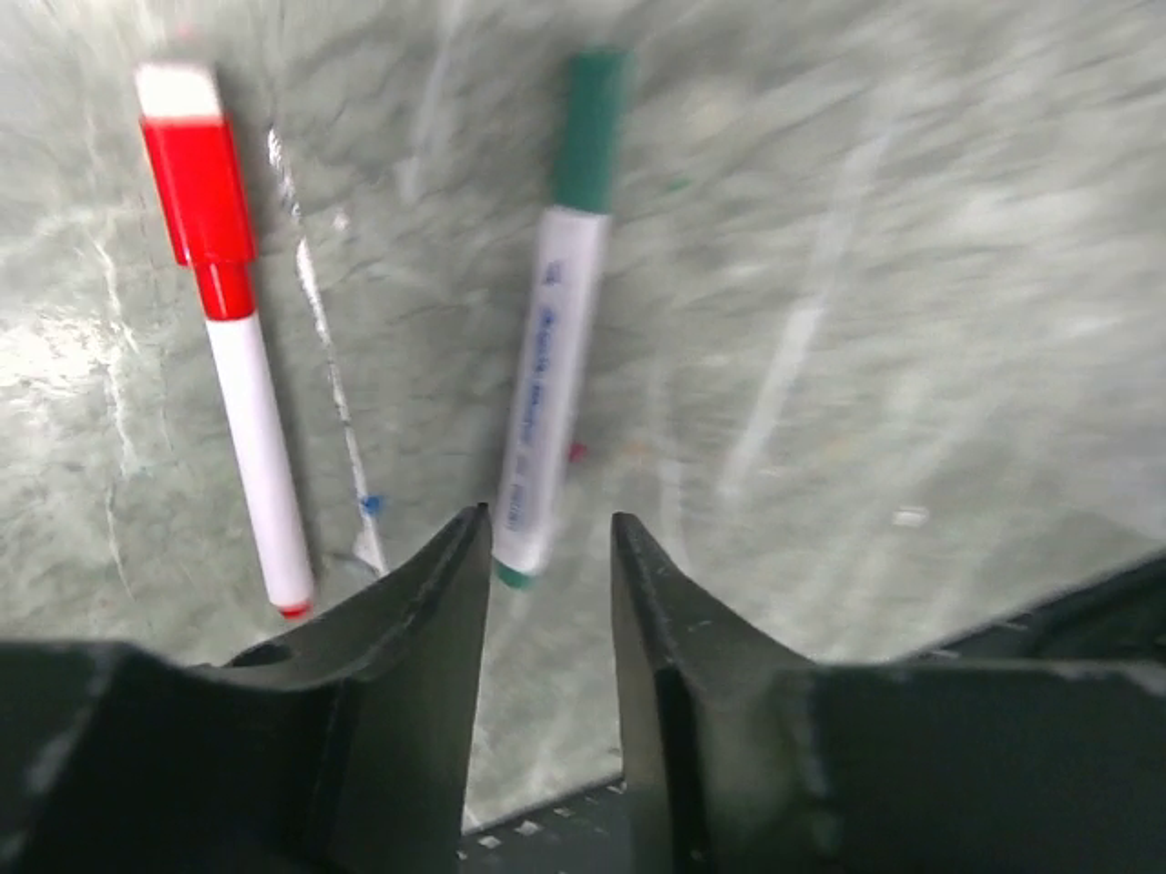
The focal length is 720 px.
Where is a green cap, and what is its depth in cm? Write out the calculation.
Position in the image: (596, 90)
Opposite edges: (579, 207), (602, 49)
Apparent span = sqrt((602 - 579)^2 + (207 - 49)^2) = 160 px
Physical span: about 3.0 cm
Depth = focal length * physical span / apparent span = 720 * 3.0 / 160 = 13.5 cm
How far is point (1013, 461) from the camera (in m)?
0.254
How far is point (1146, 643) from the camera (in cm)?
32.9
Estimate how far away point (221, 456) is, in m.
0.148
